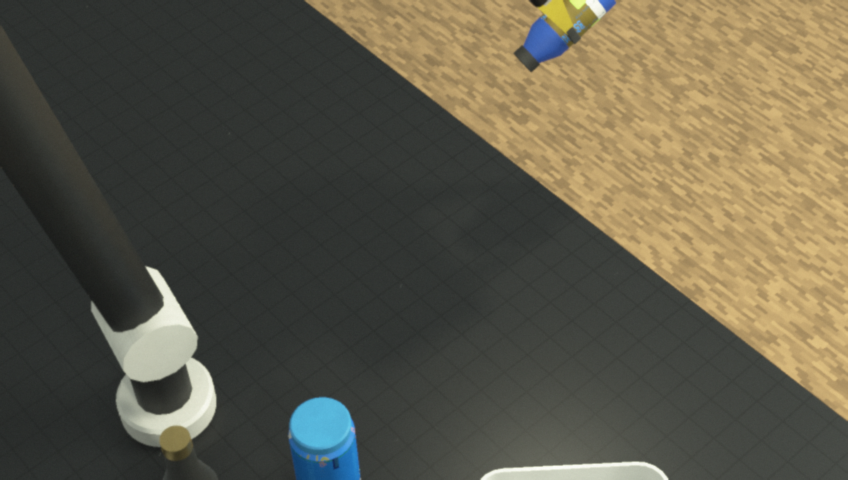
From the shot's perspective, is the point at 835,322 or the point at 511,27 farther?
the point at 511,27

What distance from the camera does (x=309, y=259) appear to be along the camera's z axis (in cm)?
180.9

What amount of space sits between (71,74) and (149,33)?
0.439 feet

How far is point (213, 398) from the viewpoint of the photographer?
164.7 cm

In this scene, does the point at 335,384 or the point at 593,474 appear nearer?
the point at 593,474

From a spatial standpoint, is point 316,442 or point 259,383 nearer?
point 316,442

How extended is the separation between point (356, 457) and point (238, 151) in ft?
1.899

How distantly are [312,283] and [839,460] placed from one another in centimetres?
66.8

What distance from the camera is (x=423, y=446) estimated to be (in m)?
1.624

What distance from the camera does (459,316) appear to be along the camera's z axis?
5.719 feet

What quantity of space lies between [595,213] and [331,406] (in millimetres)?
1572

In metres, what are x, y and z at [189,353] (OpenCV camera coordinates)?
(-0.256, 0.124, 1.540)

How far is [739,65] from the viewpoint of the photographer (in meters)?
3.253

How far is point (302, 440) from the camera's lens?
146.1cm

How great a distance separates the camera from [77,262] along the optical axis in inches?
54.58

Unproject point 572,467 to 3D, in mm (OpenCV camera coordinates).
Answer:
(164, 251, 1554)

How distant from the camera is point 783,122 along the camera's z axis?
3.131 metres

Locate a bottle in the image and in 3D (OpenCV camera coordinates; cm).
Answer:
(554, 37), at (14.3, -22.2, 154.3)
